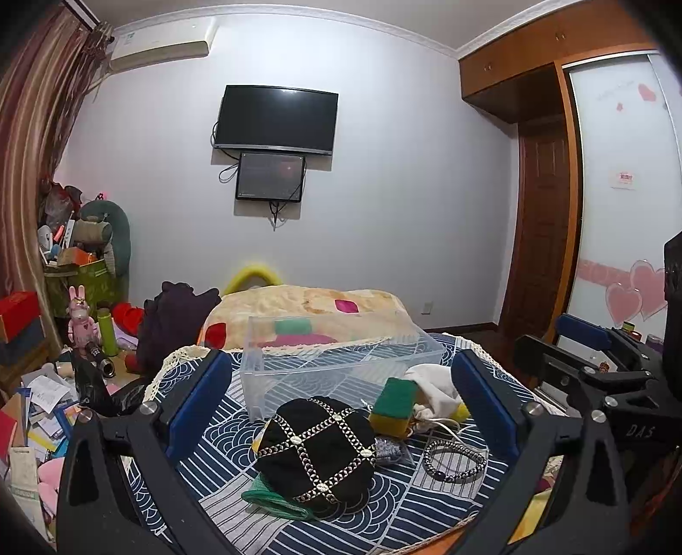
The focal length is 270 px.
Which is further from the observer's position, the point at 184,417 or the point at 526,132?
the point at 526,132

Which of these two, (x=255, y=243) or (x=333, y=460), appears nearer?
(x=333, y=460)

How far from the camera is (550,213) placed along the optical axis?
161.4 centimetres

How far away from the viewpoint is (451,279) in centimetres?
202.2

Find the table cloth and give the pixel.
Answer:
[428,507]

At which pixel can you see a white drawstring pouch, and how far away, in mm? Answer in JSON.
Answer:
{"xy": [433, 386], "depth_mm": 251}

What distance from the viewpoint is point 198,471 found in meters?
0.181

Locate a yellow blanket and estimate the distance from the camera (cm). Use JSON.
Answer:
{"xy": [308, 304], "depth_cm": 87.6}

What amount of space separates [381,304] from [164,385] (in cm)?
81.0

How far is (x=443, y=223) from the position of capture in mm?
1884

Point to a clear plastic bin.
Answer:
[333, 364]

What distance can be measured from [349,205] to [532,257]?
161.9 centimetres

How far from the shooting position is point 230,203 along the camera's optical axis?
146.8 cm

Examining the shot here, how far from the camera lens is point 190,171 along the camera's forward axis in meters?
1.349

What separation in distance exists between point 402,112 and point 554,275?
5.579ft

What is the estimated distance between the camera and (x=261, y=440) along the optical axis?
199 millimetres

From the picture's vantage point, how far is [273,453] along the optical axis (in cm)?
17.5

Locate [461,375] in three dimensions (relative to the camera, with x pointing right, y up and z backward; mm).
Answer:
(52, -42, -100)

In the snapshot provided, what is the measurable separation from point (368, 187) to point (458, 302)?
1219 mm

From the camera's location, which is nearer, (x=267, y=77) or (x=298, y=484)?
(x=298, y=484)

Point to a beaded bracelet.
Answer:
[454, 461]

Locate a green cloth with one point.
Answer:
(273,500)

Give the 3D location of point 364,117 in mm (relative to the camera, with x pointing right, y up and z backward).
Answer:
(154, 1075, -1545)
